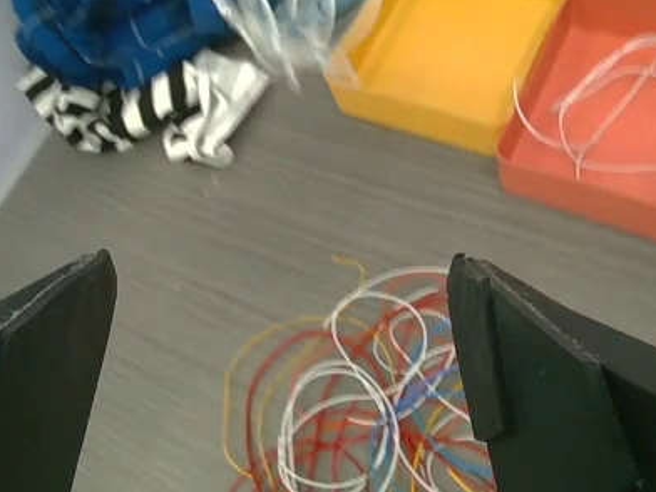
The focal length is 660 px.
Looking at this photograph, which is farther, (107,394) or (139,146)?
(139,146)

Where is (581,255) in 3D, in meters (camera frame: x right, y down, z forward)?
(0.205, 0.007, 0.544)

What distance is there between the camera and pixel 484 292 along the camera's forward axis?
0.13 m

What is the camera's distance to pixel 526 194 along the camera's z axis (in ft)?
1.86

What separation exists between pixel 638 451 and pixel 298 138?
60.6 cm

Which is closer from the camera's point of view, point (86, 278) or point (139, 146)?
point (86, 278)

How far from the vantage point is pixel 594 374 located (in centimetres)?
8.7

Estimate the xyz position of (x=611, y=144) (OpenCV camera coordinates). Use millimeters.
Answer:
(245, -88, 574)

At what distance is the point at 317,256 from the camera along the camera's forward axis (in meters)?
0.60

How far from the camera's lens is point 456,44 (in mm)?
660

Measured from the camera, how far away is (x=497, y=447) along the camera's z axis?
128mm

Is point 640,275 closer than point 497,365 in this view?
No

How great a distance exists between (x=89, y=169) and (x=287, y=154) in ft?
0.77

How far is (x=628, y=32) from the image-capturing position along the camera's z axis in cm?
60.4

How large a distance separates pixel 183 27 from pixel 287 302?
332 mm

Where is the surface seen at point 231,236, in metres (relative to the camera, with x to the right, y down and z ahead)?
(-0.094, -0.010, 0.636)

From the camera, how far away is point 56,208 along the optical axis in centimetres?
70.8

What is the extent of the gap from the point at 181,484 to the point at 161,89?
0.39 meters

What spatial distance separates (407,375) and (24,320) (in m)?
0.45

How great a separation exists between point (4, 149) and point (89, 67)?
21.6cm

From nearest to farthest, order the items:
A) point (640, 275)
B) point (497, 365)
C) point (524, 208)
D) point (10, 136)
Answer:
1. point (497, 365)
2. point (640, 275)
3. point (524, 208)
4. point (10, 136)

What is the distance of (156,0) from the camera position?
2.244ft

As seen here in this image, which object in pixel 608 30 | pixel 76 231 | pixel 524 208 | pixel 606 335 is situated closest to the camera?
pixel 606 335
